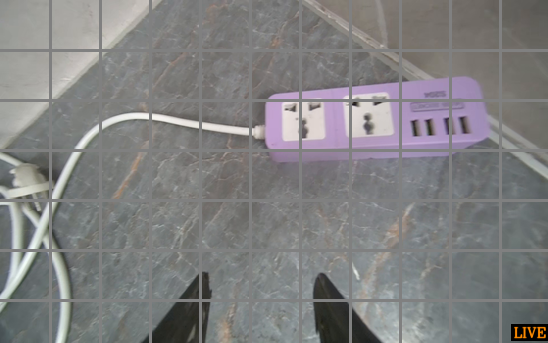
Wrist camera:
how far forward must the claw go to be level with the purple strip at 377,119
8.9 cm

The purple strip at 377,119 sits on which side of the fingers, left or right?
right

